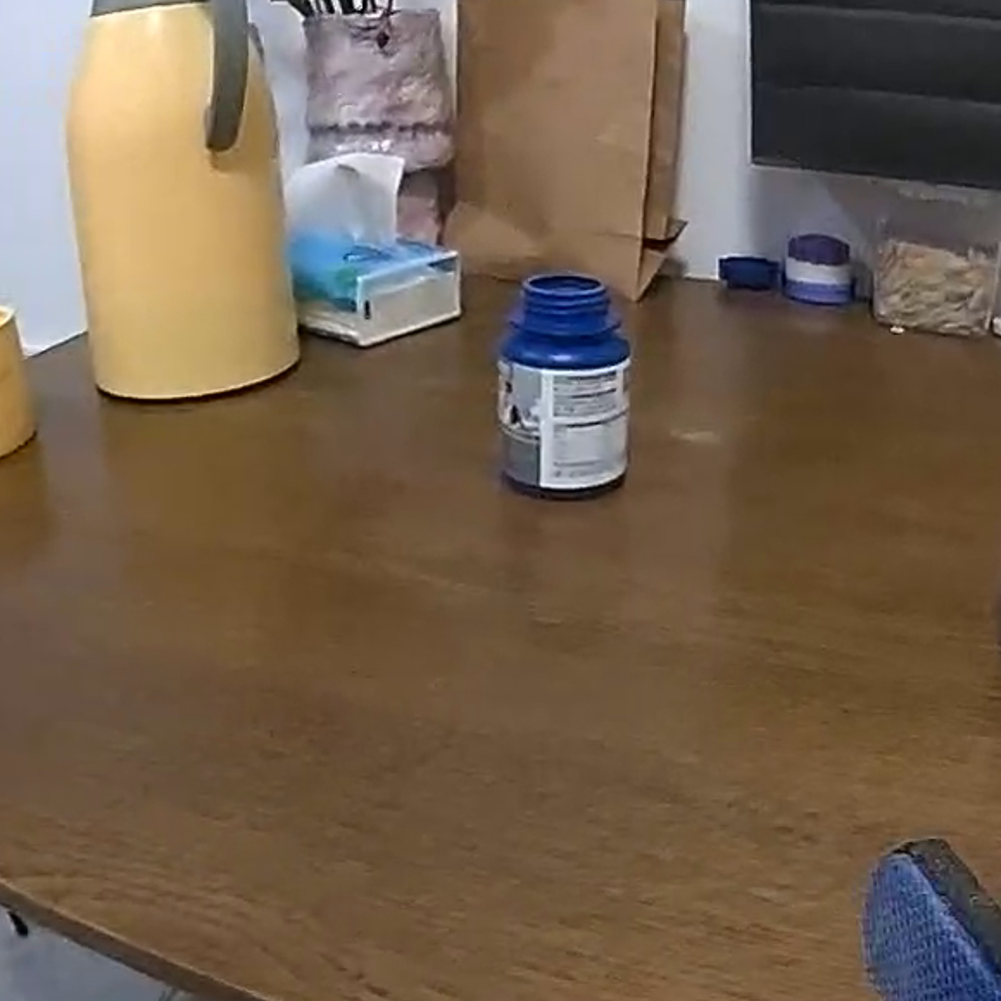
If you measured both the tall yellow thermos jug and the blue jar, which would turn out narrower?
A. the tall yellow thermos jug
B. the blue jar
B
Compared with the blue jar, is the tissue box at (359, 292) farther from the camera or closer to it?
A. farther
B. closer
A
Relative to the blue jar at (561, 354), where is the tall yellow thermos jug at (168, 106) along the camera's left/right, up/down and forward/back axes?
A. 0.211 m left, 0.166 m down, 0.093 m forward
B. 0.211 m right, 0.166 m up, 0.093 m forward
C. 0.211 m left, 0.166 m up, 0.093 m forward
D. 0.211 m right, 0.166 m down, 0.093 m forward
C
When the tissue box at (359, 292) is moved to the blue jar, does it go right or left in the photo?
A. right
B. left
A
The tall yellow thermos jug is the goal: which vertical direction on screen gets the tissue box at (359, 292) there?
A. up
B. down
A
